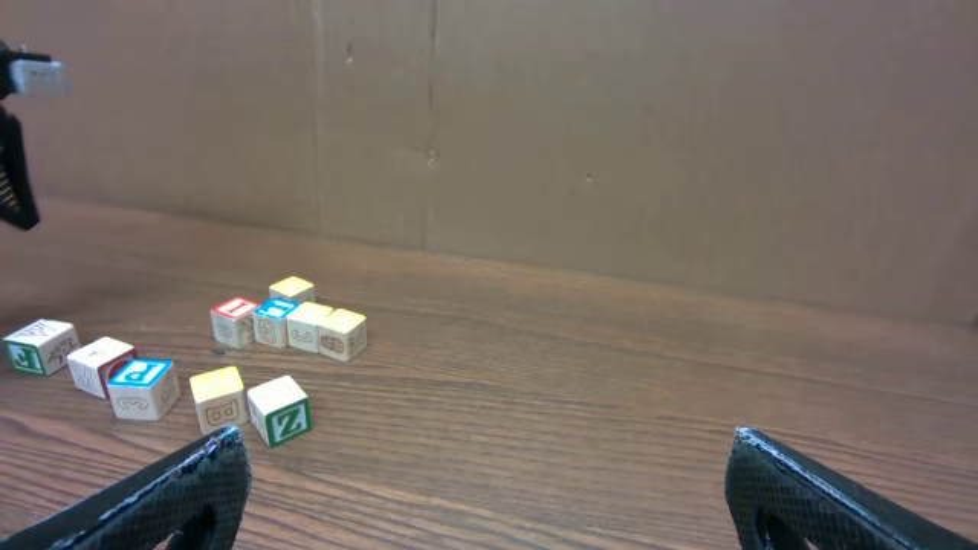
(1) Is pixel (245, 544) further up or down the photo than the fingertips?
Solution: down
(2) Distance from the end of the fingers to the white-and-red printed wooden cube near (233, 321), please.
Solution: about 0.384 metres
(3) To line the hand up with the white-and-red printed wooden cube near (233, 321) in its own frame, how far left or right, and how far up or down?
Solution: left by 0.214 metres and down by 0.138 metres
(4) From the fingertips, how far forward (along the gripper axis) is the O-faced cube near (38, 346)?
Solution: about 0.233 metres
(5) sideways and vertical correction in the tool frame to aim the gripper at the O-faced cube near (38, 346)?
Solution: left by 0.330 metres and down by 0.128 metres
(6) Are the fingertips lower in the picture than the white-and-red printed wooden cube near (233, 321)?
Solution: yes
